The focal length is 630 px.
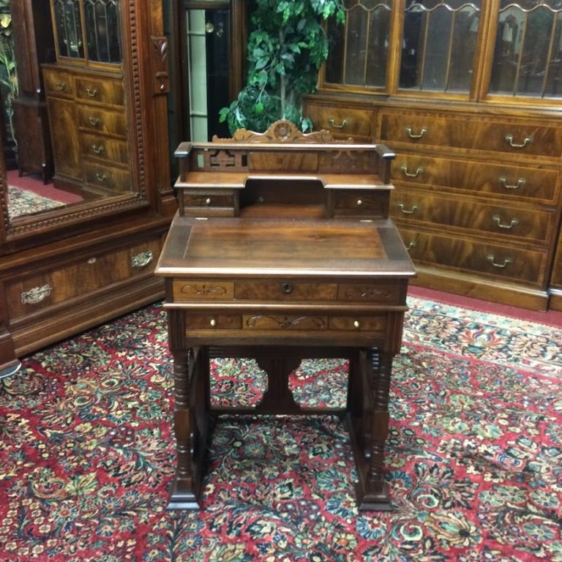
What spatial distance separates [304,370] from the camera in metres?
3.02

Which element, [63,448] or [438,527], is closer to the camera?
[438,527]

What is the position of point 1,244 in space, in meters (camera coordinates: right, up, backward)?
(-1.26, 0.16, -2.84)

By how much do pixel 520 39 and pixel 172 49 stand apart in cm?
219

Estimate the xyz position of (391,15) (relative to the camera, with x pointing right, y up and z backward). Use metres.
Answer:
(0.67, 1.61, -3.81)

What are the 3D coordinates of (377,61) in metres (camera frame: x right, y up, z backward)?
(0.61, 1.39, -3.99)

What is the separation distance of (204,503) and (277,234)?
952 mm

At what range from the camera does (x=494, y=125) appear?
360 centimetres

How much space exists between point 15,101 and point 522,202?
2.73 meters

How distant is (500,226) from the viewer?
374cm

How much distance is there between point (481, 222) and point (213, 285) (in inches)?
96.5

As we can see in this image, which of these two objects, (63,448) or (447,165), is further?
(447,165)

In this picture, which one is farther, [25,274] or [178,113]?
[178,113]

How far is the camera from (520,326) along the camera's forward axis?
138 inches

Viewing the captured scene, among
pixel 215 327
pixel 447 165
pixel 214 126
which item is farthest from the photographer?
pixel 214 126

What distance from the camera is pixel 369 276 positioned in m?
1.81

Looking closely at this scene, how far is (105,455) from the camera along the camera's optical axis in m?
2.40

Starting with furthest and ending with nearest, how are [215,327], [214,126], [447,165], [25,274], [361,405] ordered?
[214,126] > [447,165] > [25,274] > [361,405] > [215,327]

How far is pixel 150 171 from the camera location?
3.52 metres

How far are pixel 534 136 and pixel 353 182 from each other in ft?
5.93

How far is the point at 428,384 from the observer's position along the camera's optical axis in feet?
9.53

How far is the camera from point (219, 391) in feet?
9.32

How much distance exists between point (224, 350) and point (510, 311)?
202 cm
